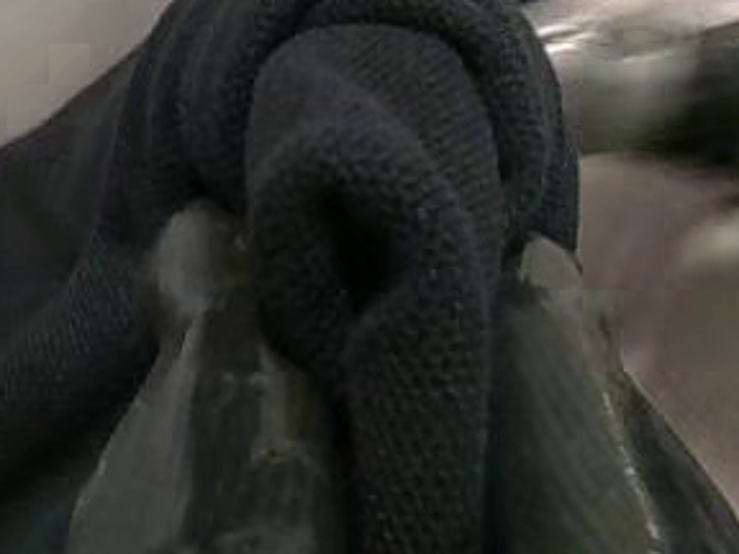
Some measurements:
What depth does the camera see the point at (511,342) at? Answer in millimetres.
73 mm
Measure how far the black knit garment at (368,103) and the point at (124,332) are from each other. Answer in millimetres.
42 mm
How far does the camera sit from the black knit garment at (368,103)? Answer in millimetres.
75 mm
